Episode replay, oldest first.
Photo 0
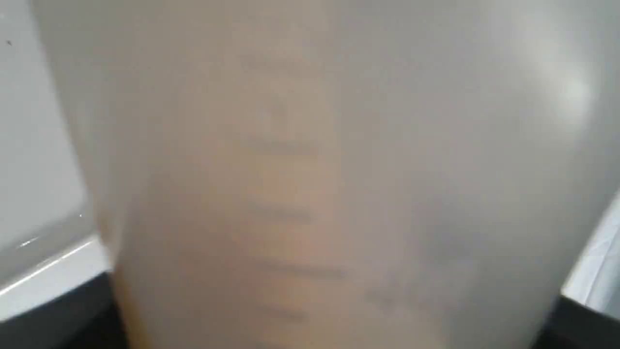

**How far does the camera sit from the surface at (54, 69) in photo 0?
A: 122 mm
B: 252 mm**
B

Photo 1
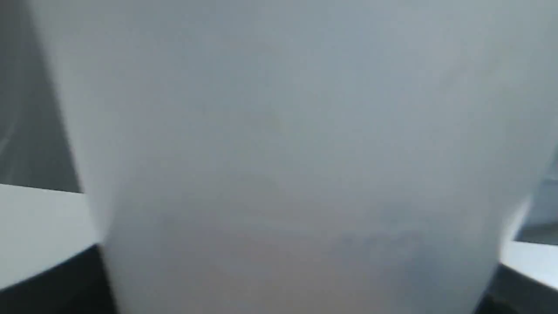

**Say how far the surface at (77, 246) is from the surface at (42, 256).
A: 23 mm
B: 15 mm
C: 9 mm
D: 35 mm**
D

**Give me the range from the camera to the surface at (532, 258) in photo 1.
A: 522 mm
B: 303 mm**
A

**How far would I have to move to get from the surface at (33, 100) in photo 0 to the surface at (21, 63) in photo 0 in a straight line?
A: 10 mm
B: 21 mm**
B

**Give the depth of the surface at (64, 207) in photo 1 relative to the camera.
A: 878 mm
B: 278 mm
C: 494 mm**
C

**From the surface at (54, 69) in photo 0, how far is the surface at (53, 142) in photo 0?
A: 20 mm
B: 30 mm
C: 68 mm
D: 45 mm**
D

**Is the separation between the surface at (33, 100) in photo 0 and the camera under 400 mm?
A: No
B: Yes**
B

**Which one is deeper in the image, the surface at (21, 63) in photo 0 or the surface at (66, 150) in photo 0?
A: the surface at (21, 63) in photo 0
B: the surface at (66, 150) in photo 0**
B

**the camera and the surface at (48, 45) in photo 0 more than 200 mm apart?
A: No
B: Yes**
B

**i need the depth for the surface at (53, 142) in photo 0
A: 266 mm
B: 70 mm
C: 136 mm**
A

